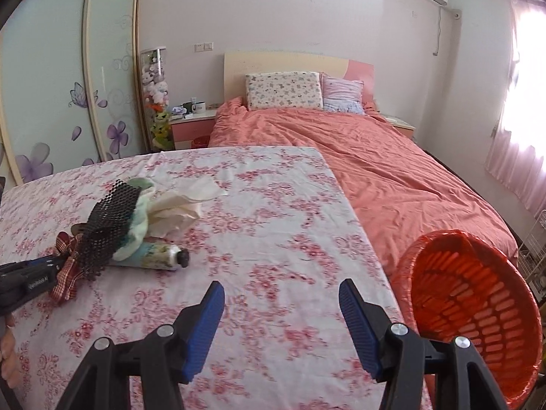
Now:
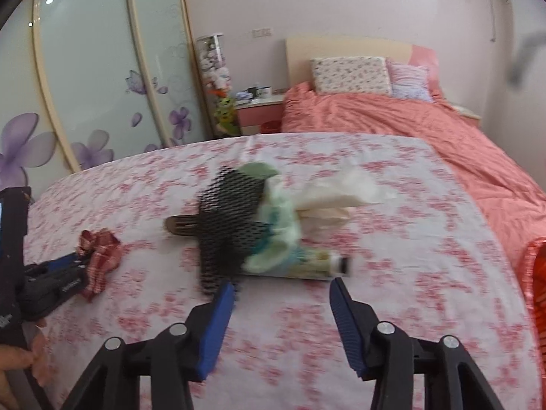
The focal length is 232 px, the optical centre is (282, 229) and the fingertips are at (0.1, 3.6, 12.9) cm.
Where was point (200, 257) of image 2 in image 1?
[86, 252]
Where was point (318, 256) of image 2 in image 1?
[161, 249]
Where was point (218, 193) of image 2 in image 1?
[109, 202]
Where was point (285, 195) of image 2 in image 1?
[145, 201]
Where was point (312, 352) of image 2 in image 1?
[150, 324]
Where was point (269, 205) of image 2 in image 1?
[133, 209]
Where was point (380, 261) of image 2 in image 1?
[221, 255]
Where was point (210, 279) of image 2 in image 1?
[91, 269]
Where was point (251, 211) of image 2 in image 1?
[128, 216]
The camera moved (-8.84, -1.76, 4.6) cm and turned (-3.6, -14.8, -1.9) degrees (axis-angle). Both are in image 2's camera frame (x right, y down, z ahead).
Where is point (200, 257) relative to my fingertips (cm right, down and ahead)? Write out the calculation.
Same point in image 1: (86, 252)
Lens distortion: too large to triangulate
Depth by eye ≈ 18.4 cm
Right of the camera ≈ -6.9 cm
Down from the camera ≈ 2.3 cm
From the fingertips = (right, down, depth) - fingertips = (-6.9, 2.3, 18.4) - (0.1, 3.6, 12.9) = (-7.0, -1.3, 5.5) cm
Would closing now pinch that exact spot? no
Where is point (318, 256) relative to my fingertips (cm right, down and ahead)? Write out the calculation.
Same point in image 1: (161, 249)
Lens distortion: too large to triangulate
Depth by eye ≈ 17.2 cm
Right of the camera = (x - centre x) × depth / focal length = (318 - 282) × 17.2 / 232 = 2.7 cm
Down from the camera = (y - centre y) × depth / focal length = (256 - 229) × 17.2 / 232 = 2.0 cm
From the fingertips = (right, down, depth) - fingertips = (2.7, 2.0, 17.2) - (0.1, 3.6, 12.9) = (2.6, -1.6, 4.3) cm
Would closing now pinch that exact spot? no
